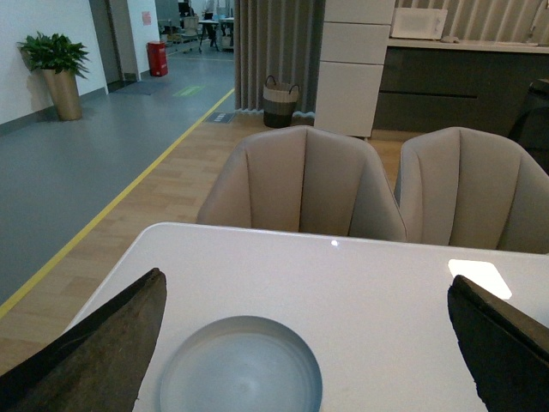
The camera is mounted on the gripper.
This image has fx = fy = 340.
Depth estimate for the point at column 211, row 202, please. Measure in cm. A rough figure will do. 80cm
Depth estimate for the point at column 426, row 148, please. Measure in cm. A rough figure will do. 83cm
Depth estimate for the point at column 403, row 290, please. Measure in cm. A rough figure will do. 61cm
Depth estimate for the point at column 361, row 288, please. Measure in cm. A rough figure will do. 62cm
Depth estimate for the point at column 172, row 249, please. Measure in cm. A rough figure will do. 71cm
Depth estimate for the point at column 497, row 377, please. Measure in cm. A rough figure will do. 8cm
